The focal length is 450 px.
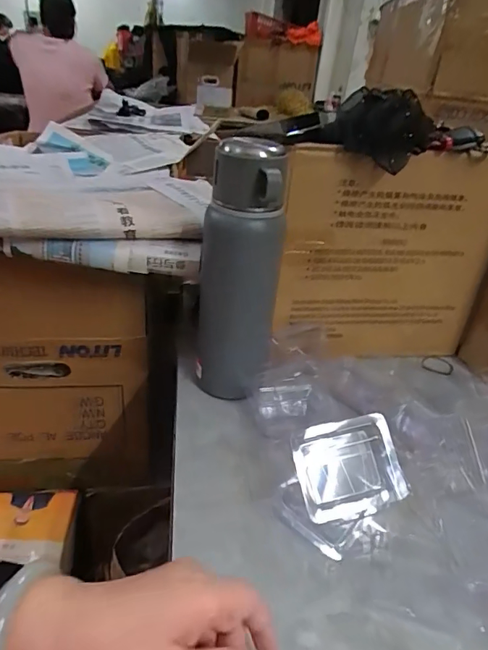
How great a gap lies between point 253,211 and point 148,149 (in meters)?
0.742

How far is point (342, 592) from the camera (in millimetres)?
348

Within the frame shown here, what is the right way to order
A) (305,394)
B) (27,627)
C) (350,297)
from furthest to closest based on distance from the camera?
(350,297) > (305,394) > (27,627)

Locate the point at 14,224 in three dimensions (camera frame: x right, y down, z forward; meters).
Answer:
(-0.227, -0.099, 0.447)

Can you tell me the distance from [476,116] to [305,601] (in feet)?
2.275

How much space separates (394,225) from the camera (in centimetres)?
53.1

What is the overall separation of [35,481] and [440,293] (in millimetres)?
720

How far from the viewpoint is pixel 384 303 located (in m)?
0.590

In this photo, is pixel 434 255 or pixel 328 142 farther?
pixel 434 255

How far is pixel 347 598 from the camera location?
0.345 m

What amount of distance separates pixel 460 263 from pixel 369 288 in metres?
0.118

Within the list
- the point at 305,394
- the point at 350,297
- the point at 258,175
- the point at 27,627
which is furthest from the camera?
the point at 350,297

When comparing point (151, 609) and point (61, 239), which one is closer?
point (151, 609)

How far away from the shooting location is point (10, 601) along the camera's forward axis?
0.883ft

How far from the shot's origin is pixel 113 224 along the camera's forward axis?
18.79 inches

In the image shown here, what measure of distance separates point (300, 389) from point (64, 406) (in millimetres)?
392

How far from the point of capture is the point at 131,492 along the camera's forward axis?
80.0 centimetres

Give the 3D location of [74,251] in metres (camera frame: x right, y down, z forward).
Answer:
(-0.185, -0.080, 0.491)

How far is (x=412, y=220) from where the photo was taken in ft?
1.736

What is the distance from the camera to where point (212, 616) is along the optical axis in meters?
0.261

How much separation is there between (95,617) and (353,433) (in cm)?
25.0

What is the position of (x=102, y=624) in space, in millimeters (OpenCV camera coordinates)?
(-77, 162, 244)
